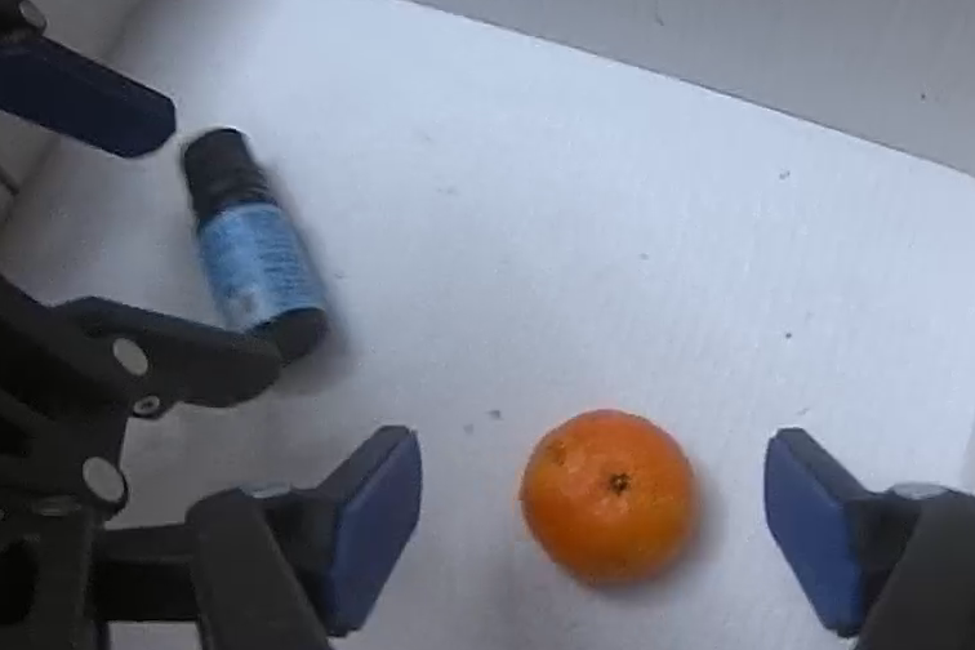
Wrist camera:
Question: If the orange at [610, 498] tows the bottle at [250, 240] behind it, which way is the pair heading in the image, right or left?
Answer: right

Question: In a NumPy image array indexed as img[row, col] with row 0 at the top, is the row index of the bottle at [250, 240] smaller than that of the orange at [610, 498]?
Answer: yes

Question: Nudge the bottle at [250, 240] a little rightward in the picture: are the orange at [610, 498] and the bottle at [250, 240] then further apart or closer together?
Answer: closer together

